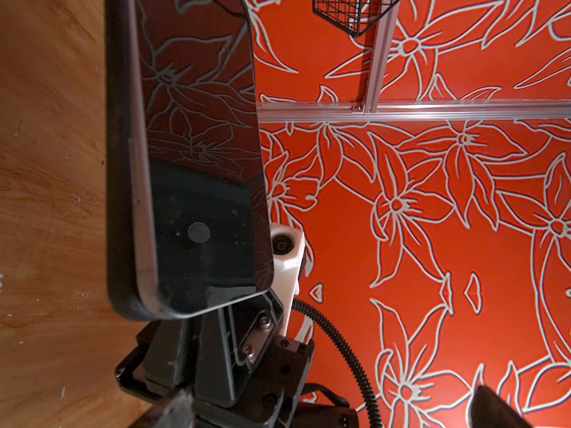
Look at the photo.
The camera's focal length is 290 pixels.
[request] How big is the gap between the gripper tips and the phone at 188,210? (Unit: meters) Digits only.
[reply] 0.075
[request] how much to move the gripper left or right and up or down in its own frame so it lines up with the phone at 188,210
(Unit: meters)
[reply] left by 0.046, up by 0.053
